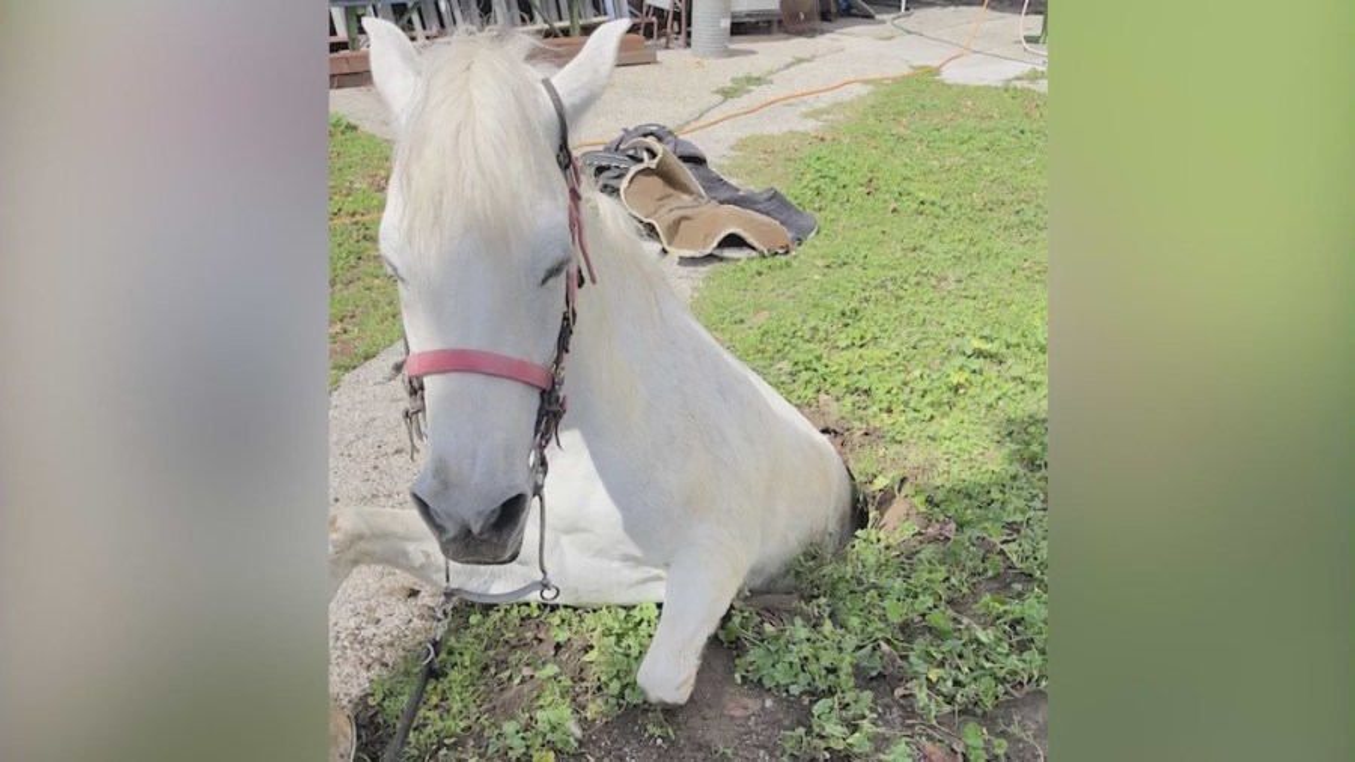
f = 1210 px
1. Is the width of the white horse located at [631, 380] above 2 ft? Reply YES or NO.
NO
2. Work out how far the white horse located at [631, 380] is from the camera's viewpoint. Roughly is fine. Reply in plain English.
5 ft from the camera.
